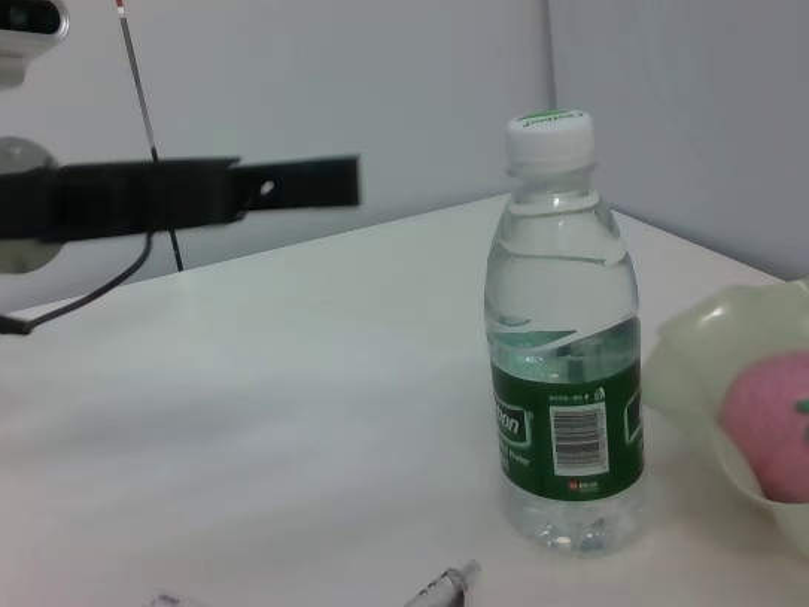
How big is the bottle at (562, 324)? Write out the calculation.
Actual size ≈ 17.9 cm
Edges: (552, 112), (573, 553)
Apparent size = √((573 - 552)² + (553 - 112)²) = 441 px
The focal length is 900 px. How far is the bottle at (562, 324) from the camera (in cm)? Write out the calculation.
Distance = focal length × actual size / apparent size = 900 × 17.9 / 441 = 36.5 cm
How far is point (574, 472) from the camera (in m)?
0.354
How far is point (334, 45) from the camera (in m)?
0.753
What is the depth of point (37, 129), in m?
0.709
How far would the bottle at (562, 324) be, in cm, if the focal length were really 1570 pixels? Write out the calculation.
Distance = focal length × actual size / apparent size = 1570 × 17.9 / 441 = 63.7 cm
